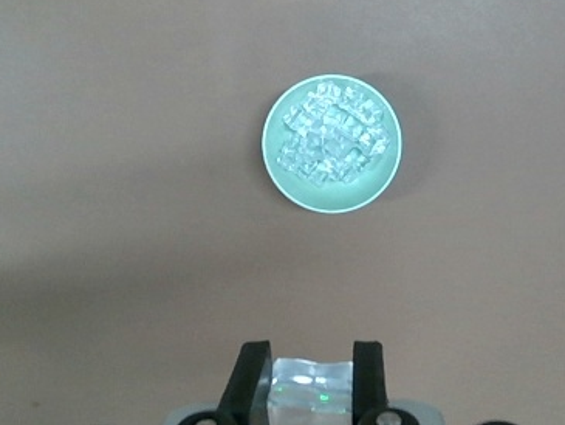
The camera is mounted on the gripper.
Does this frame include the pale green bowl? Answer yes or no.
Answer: yes
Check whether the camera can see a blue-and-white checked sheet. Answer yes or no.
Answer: no
